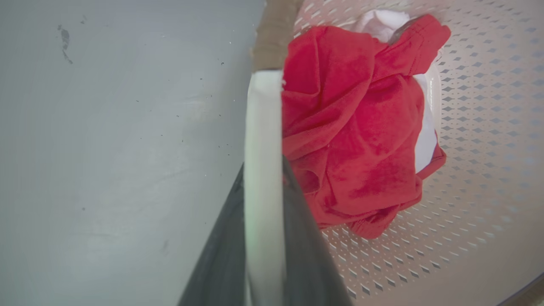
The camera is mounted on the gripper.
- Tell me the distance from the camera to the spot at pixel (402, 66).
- 20.1cm
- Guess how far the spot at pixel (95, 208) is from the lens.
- 22.7cm
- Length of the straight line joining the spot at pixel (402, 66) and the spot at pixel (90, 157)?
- 33.8cm
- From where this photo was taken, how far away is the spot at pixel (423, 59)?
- 20.6cm
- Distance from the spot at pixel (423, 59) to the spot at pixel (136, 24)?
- 34.1cm
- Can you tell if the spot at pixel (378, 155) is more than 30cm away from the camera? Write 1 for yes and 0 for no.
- 0
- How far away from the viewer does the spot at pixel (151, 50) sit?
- 25.5cm
